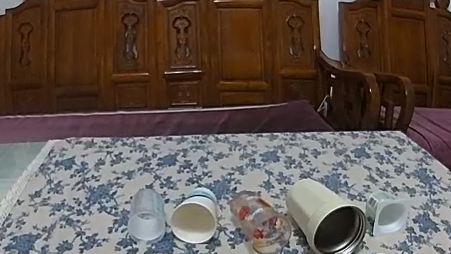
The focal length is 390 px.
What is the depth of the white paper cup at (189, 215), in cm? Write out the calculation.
Actual size ≈ 7.0 cm
Opposite edges: (171, 215), (216, 215)
Apparent size = 216 - 171 = 45 px
Depth = focal length · actual size / apparent size = 390 · 7.0 / 45 = 60.7 cm
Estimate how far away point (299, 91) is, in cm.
162.9
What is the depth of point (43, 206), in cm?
68.2
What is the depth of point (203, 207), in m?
0.573
